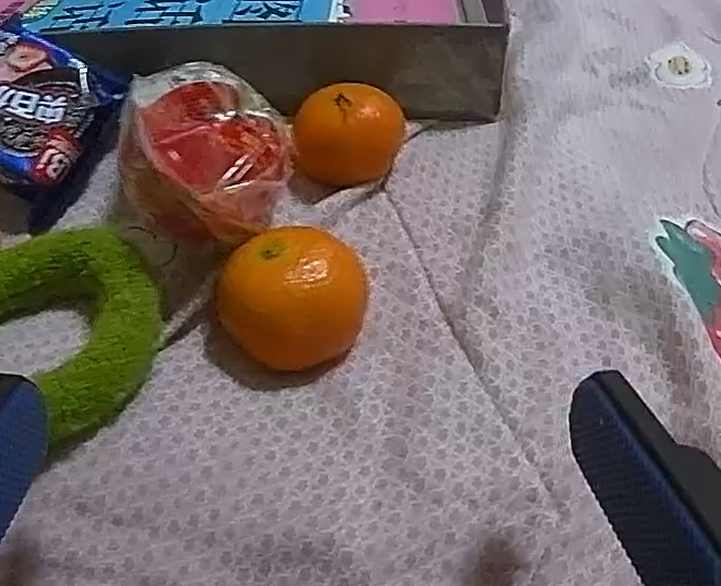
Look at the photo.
Operator: How far off is the point at 336,511 from whoever took this picture?
(A) 6 inches (B) 3 inches (C) 4 inches (D) 8 inches
Robot: (A) 6 inches
Operator: Tell me the distance from the viewpoint to the point at 581,330.
(A) 3 inches (B) 7 inches
Robot: (B) 7 inches
Operator: How far away from the viewer does the point at 179,86 sit?
(A) 7 inches (B) 13 inches (C) 4 inches (D) 2 inches
Robot: (A) 7 inches
Operator: The point at 328,132 — depth?
(A) 8 inches (B) 17 inches
Robot: (A) 8 inches
Operator: From where this photo was taken, how far away is the point at 596,541?
(A) 10 inches (B) 5 inches
Robot: (B) 5 inches
Operator: How far is the point at 336,511 from the point at 179,86?
(A) 5 inches (B) 2 inches (C) 1 inch
Robot: (A) 5 inches
